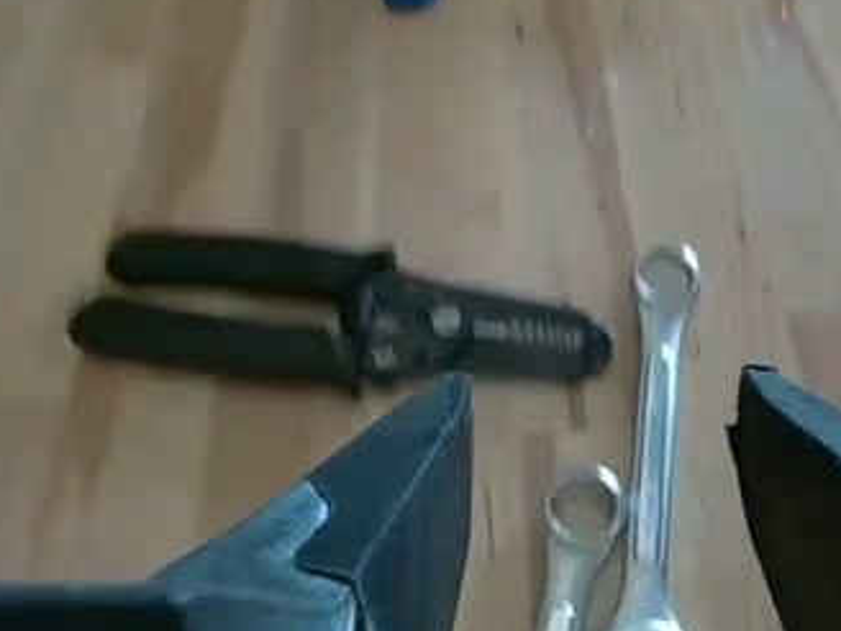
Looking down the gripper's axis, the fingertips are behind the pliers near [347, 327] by 13.4cm.
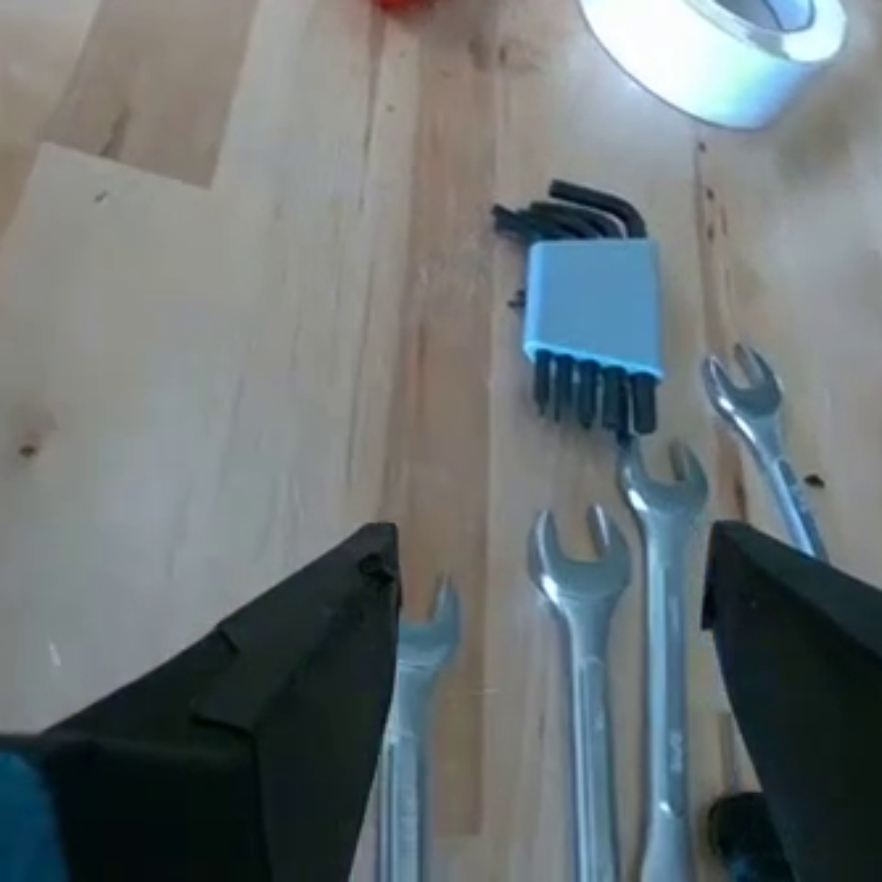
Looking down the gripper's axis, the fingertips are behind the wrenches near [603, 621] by 9.5cm.
